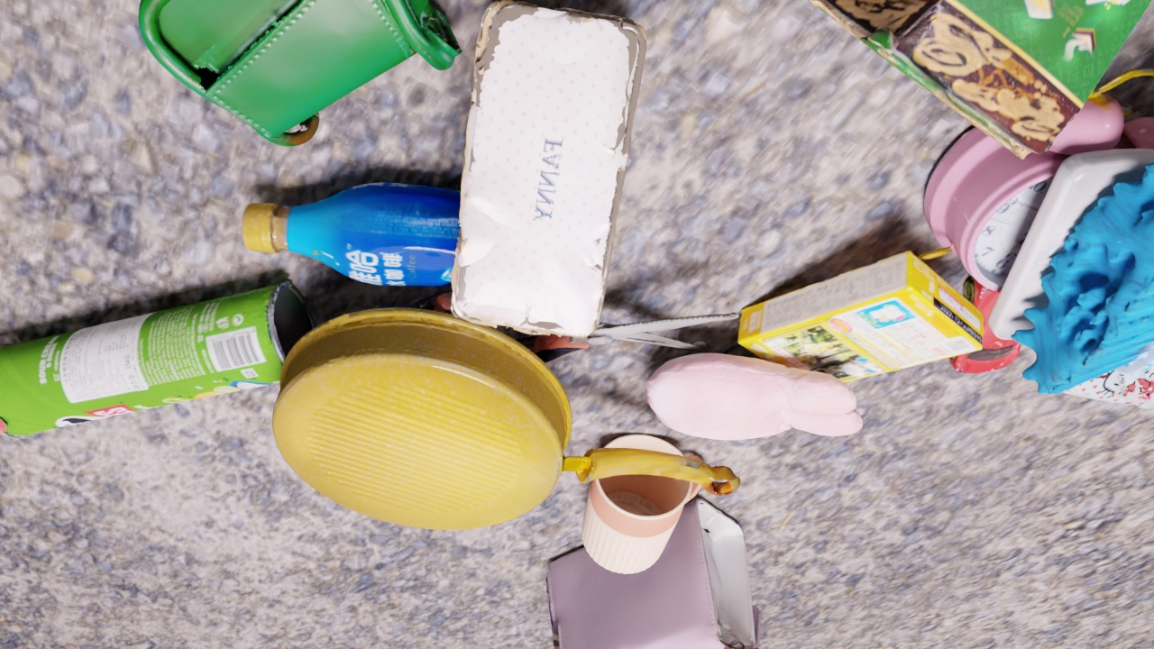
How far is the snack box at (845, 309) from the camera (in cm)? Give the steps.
Edge pixels: (741, 346), (962, 295)
True size ≈ 15.7 cm
Size in pixels = √((962 − 741)² + (346 − 295)²) = 227 px
Focal length ≈ 830 px
Distance = focal length × true size / size in pixels = 830 × 15.7 / 227 = 57.4 cm
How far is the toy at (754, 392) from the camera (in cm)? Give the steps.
Edge pixels: (646, 396), (854, 396)
True size ≈ 15.7 cm
Size in pixels = 854 − 646 = 208 px
Distance = focal length × true size / size in pixels = 830 × 15.7 / 208 = 62.6 cm
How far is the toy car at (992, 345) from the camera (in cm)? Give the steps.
Edge pixels: (970, 277), (970, 373)
True size ≈ 7.1 cm
Size in pixels = 373 − 277 = 96 px
Distance = focal length × true size / size in pixels = 830 × 7.1 / 96 = 61.4 cm
